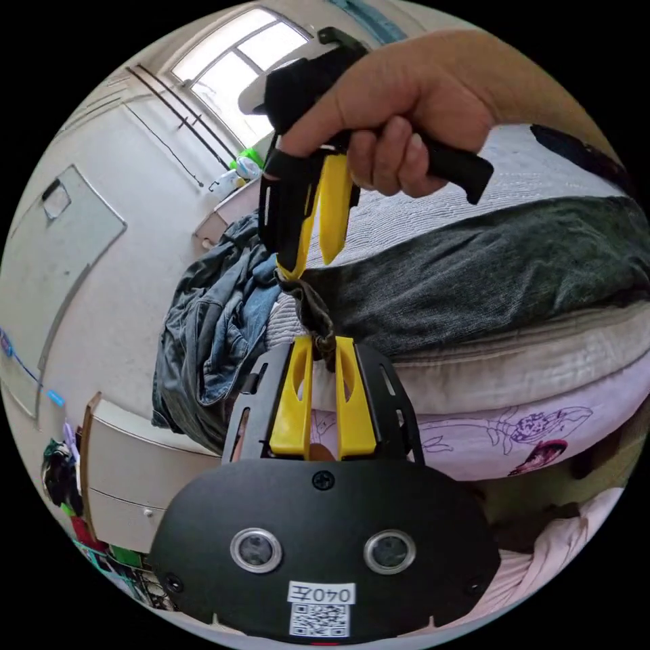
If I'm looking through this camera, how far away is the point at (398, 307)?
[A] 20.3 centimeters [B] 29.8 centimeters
A
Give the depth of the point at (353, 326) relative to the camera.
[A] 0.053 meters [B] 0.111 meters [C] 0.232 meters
C
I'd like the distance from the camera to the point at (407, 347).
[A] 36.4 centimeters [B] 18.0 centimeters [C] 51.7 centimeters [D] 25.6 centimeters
B
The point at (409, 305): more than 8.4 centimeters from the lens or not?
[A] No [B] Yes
B
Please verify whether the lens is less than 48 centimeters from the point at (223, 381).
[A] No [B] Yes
B
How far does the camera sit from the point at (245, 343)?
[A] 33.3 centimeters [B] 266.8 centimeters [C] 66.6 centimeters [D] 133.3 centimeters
A
